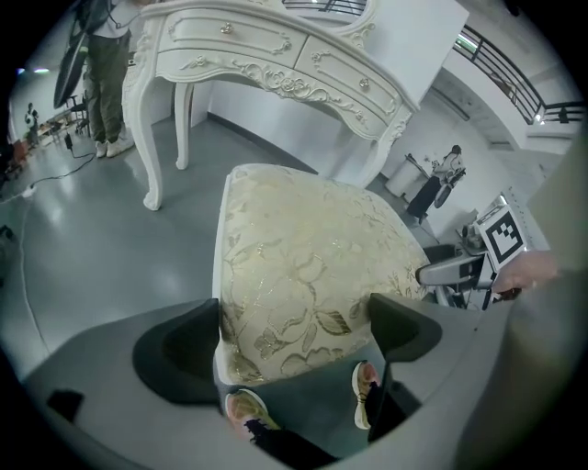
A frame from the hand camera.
How far into the scene is pixel x=299, y=109, counting from the camera? Its depth is about 0.948m.
How far does pixel x=277, y=237 lie from the point of view of this shot? Around 0.106m.
Are the camera and pixel x=191, y=142 separated by more than 2m? (yes/no) no
Judging by depth only, is pixel x=200, y=132 nearer to the viewer than pixel x=211, y=196? (yes/no) no
distance pixel x=211, y=196 and pixel x=358, y=151 1.003m or so.
Pixel x=200, y=132 from pixel x=277, y=237, distance? I'd say 1.760m.
Next: pixel x=188, y=194 or pixel x=358, y=151, which is closer to the camera? It looks like pixel x=188, y=194 is nearer.
How long would a straight line from pixel x=188, y=194 to pixel x=299, y=109 be? About 1.075m, straight-line.
